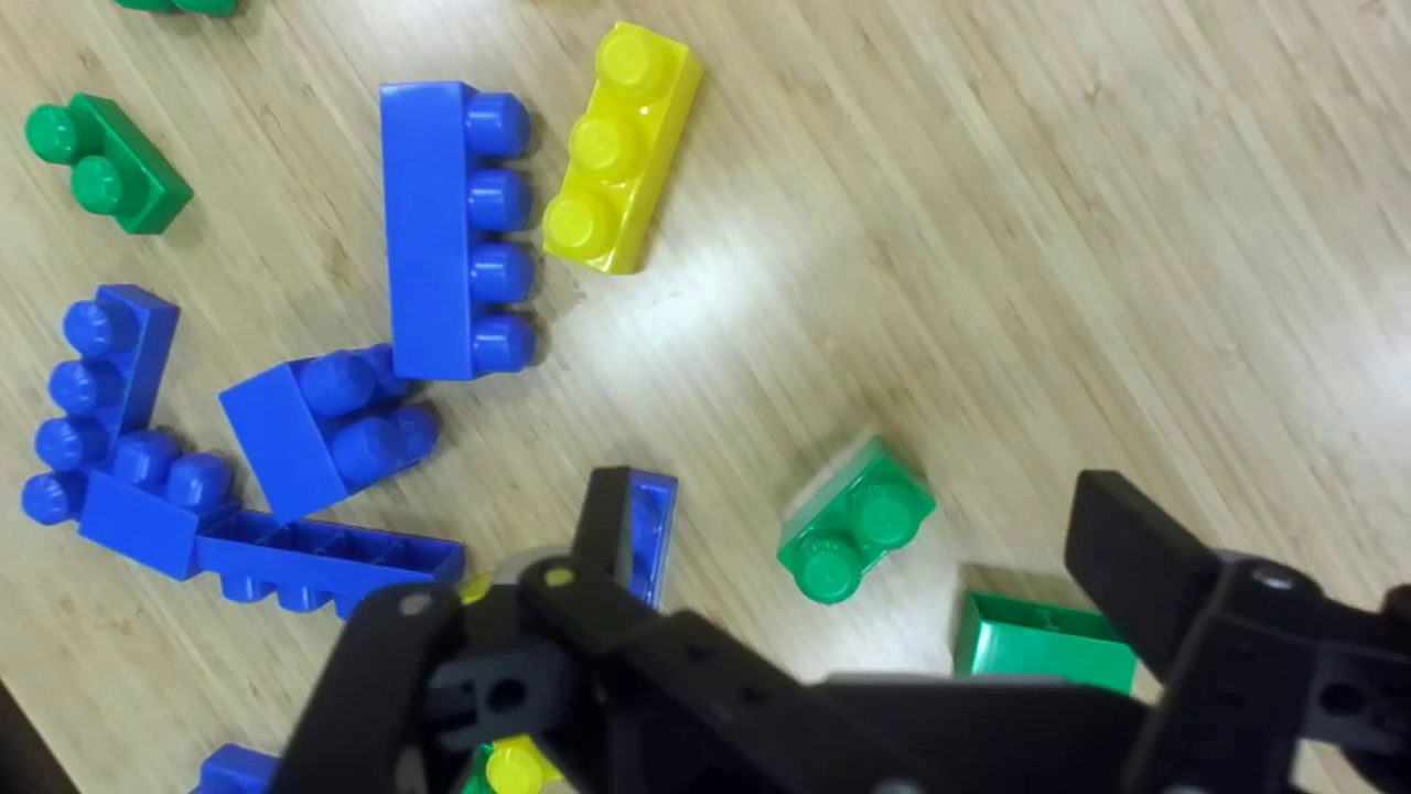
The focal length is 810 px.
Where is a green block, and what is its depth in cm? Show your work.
Location: (81, 136)
Opposite edges: (73, 192), (140, 133)
Size in the image = √((140 − 73)² + (192 − 133)²) = 89 px
Actual size ≈ 4.1 cm
Distance = focal length × actual size ÷ size in the image = 810 × 4.1 ÷ 89 = 37.3 cm
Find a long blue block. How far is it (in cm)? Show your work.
Location: (119, 326)
Opposite edges: (66, 519), (130, 284)
Size in the image = √((130 − 66)² + (519 − 284)²) = 244 px
Actual size ≈ 12.3 cm
Distance = focal length × actual size ÷ size in the image = 810 × 12.3 ÷ 244 = 40.8 cm
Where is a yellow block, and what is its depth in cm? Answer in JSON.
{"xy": [624, 136], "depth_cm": 30.7}
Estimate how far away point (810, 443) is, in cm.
37.2
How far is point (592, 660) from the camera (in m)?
0.10
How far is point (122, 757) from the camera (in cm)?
47.8
